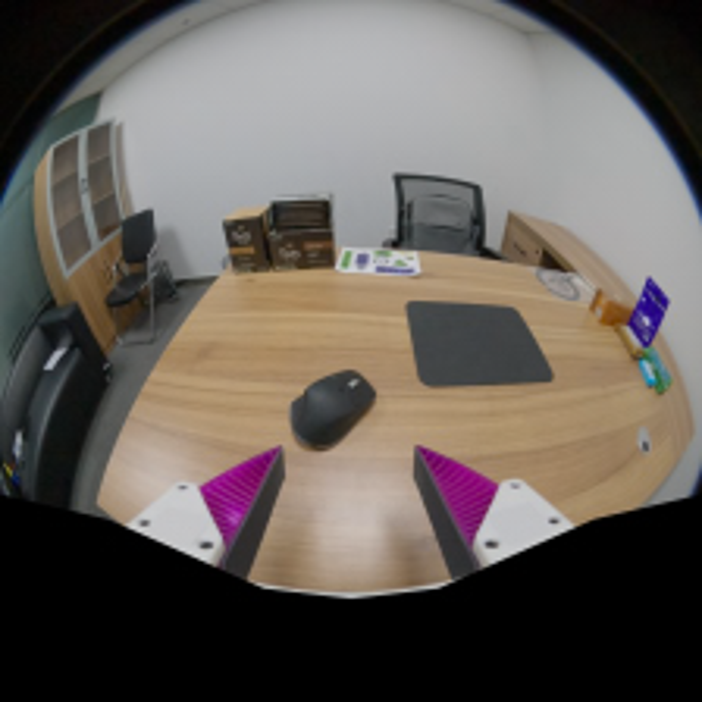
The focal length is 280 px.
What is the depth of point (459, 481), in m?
0.113
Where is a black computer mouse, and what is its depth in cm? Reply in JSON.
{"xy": [330, 408], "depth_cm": 30.7}
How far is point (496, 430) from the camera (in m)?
0.320
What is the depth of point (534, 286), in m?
0.596
